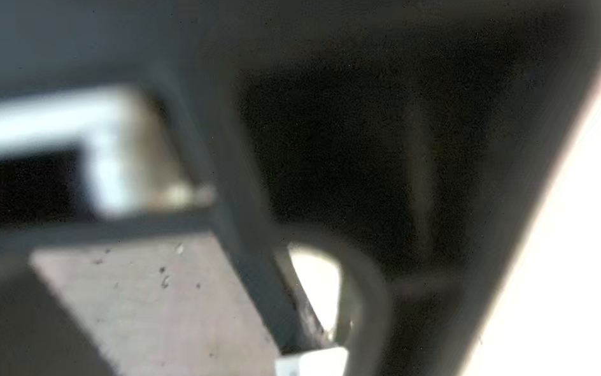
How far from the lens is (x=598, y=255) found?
9.7cm

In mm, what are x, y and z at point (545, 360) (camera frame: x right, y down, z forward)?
(61, 40, 94)

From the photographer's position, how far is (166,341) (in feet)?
0.375

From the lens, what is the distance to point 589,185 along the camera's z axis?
101 mm

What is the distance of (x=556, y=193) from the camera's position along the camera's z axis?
0.337 feet

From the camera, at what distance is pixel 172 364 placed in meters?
0.113

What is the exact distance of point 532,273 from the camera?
0.099m

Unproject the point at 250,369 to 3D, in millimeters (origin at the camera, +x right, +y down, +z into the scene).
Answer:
(-12, 43, 108)

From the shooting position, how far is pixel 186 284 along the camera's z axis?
4.59 inches

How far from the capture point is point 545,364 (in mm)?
94

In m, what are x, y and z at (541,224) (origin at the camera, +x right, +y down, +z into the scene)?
(0.063, 0.009, 0.102)

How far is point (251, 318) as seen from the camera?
0.365 ft
